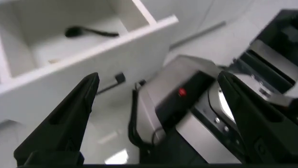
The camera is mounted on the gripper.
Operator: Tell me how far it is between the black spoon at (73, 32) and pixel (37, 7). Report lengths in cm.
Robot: 15.0 cm
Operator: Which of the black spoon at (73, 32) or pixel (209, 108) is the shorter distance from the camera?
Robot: pixel (209, 108)
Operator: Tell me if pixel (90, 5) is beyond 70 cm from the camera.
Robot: nope
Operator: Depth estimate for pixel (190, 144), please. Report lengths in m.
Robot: 0.325 m
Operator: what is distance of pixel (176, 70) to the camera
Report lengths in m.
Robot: 0.629 m
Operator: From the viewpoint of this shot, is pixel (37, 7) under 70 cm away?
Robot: yep
